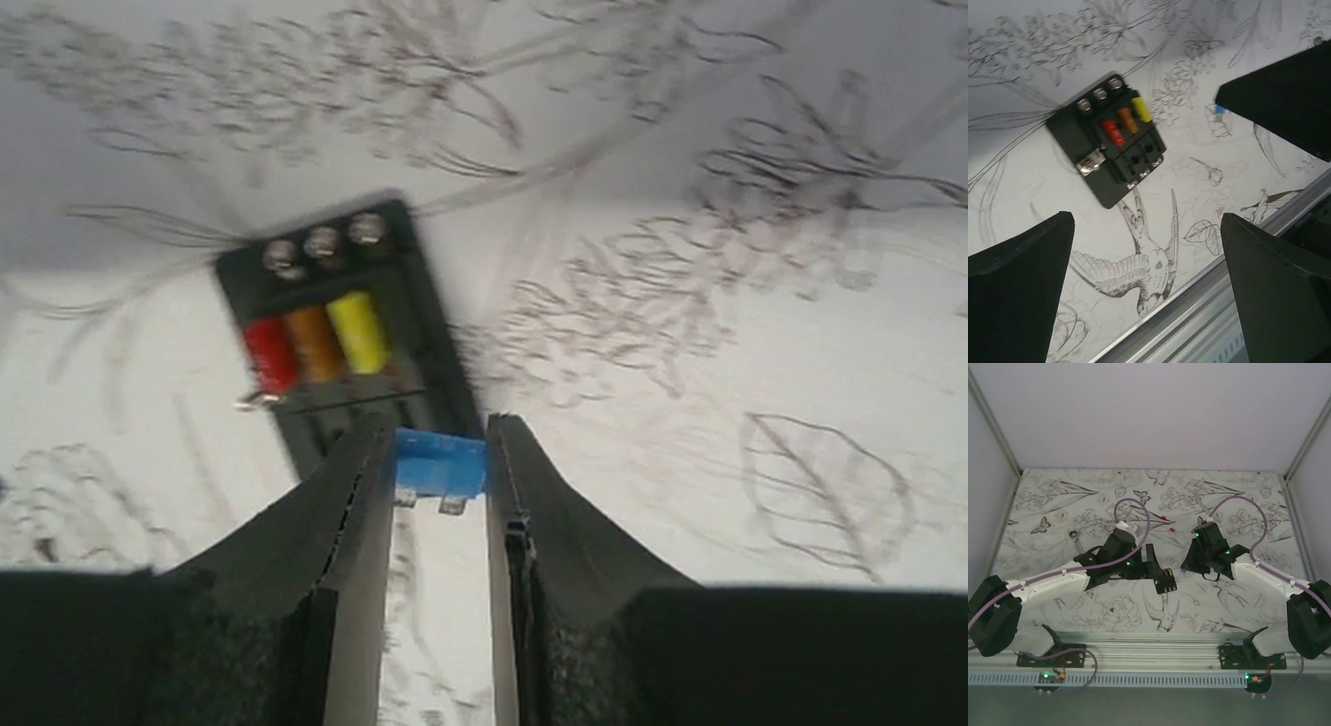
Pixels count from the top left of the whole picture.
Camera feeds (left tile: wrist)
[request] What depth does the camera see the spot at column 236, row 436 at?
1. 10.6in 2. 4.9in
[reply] 1
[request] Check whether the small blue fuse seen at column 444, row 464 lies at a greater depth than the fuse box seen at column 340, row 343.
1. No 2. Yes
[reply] 1
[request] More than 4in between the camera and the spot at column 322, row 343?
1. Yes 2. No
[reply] 1
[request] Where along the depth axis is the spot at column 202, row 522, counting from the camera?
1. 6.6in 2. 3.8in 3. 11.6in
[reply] 3
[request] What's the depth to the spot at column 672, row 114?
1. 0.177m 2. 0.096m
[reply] 1
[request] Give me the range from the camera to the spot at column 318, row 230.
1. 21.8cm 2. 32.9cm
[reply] 1
